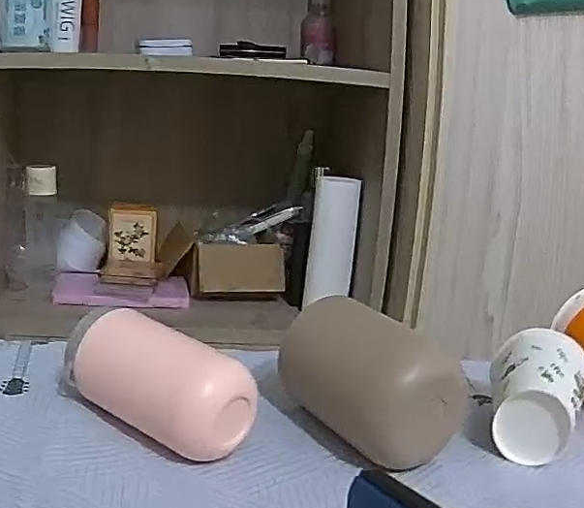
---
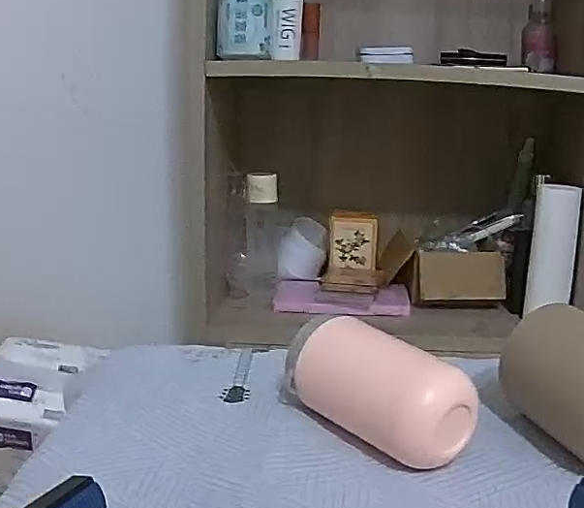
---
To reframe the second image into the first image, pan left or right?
right
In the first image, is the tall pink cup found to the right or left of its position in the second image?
left
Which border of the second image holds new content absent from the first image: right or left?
left
